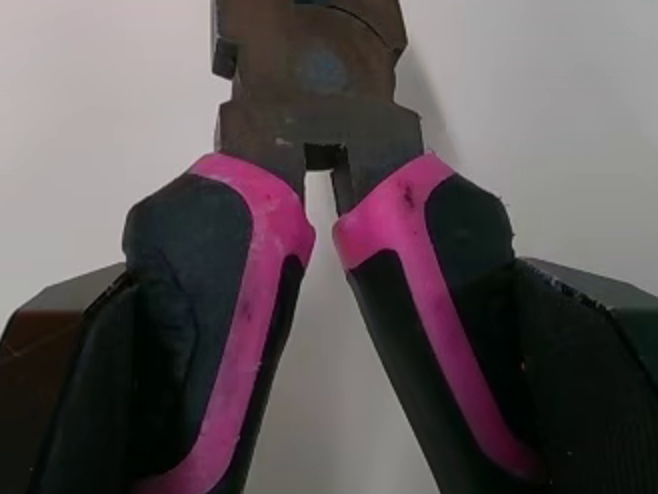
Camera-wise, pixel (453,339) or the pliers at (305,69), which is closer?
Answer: pixel (453,339)
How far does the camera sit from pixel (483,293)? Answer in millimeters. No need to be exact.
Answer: 93 mm
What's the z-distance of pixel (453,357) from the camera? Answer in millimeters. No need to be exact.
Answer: 88 mm
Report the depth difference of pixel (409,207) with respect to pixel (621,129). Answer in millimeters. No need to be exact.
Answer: -84 mm
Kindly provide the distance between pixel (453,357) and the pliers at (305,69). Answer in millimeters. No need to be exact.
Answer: 49 mm
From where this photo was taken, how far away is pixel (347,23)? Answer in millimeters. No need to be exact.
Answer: 123 mm
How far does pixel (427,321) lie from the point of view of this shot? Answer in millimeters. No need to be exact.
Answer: 90 mm
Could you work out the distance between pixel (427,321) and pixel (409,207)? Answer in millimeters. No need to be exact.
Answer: 16 mm
